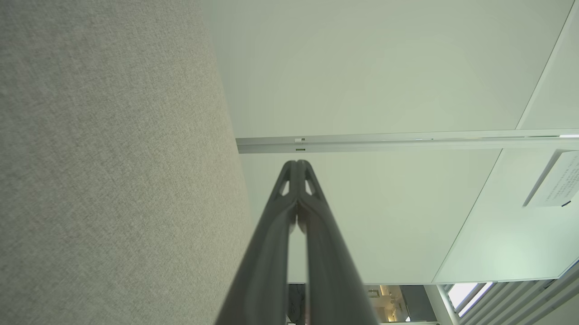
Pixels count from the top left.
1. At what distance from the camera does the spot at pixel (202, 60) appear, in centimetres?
31.6 cm
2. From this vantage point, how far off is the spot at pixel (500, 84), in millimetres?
642 mm
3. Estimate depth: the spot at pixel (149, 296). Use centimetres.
19.4 cm
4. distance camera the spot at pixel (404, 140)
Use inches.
30.2 in
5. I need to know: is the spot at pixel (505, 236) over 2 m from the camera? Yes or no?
No
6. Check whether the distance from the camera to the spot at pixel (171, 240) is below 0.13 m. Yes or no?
No
